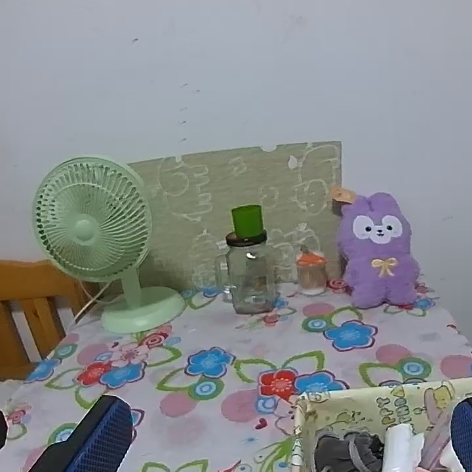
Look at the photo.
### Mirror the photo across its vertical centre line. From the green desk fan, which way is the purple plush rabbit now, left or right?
left

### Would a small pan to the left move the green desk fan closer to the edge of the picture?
no

